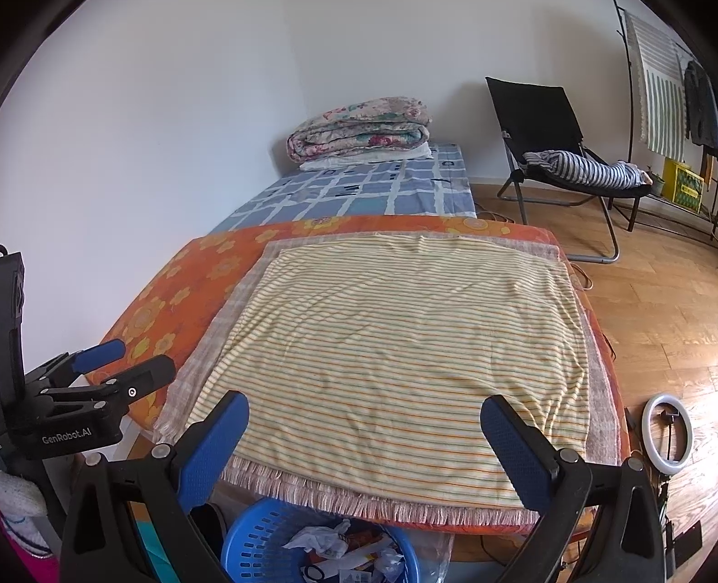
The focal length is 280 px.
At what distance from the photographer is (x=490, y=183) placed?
167.6cm

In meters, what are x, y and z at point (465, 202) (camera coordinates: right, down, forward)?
(0.312, -0.267, 0.759)

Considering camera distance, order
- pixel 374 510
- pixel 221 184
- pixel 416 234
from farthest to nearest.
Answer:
pixel 221 184 → pixel 416 234 → pixel 374 510

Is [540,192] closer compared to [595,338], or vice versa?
[595,338]

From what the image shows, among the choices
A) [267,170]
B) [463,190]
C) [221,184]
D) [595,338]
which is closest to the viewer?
[595,338]

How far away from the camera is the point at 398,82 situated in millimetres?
1427

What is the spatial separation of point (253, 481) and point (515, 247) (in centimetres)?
59.1

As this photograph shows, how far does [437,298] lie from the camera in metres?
0.424

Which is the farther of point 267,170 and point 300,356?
point 267,170

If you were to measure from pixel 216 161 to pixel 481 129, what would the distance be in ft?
5.067

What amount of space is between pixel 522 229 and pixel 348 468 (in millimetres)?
636

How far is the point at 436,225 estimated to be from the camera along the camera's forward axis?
63.6 cm

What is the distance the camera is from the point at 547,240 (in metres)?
0.548

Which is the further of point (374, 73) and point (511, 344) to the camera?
point (374, 73)

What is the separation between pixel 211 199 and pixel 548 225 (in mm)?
1611

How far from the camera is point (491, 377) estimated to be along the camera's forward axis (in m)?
0.306

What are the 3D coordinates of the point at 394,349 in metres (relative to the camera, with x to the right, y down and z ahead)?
(0.047, 0.077, 0.365)

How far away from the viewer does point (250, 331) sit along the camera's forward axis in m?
0.440

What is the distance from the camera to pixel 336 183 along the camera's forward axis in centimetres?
112.0

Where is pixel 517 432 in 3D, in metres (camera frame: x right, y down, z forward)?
(0.054, 0.046, 0.074)

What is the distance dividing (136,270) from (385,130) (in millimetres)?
1219

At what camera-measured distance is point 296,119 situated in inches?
61.79

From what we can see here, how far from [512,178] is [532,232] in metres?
0.639
